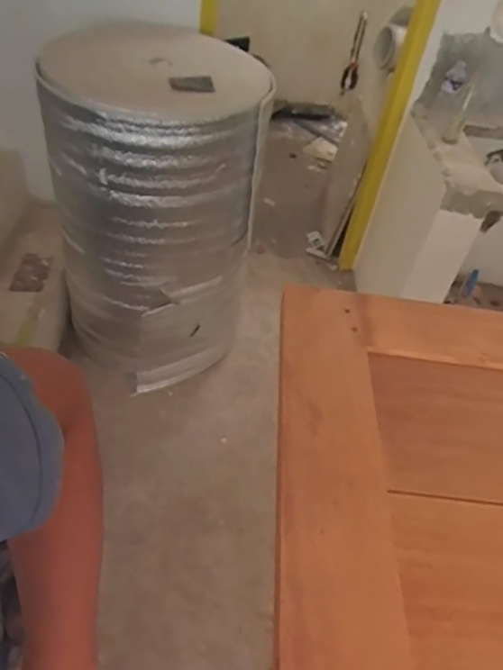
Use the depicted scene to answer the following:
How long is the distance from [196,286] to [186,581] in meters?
0.866

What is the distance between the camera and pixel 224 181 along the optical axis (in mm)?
1398

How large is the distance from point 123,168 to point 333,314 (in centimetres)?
70.6

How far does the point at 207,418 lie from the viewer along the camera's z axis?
1.829 metres

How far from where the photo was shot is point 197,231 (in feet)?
4.879

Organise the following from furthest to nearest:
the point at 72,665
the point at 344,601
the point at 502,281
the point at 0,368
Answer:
the point at 502,281, the point at 344,601, the point at 72,665, the point at 0,368

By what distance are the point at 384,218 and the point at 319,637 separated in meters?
1.618

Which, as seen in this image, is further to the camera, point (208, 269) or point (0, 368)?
point (208, 269)

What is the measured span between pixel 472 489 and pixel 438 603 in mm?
180

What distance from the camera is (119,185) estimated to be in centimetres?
134.3

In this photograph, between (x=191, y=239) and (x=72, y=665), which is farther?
(x=191, y=239)

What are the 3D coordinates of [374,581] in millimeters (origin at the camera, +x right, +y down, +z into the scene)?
(143, 286, 607)

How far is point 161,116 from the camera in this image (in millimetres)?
1203

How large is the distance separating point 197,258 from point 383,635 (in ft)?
3.889

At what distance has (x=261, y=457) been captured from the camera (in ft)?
5.663

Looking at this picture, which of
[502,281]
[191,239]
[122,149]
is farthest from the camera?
[502,281]

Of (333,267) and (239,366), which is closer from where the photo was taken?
(239,366)

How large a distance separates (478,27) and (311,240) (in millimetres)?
1178

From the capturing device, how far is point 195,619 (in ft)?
4.607

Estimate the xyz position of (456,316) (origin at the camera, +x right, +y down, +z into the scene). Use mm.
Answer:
(361, -33, 922)

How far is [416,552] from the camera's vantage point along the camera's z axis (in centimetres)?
64.1

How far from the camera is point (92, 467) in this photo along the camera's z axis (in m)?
0.400

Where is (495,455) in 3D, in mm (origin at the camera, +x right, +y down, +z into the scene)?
(357, 176, 766)
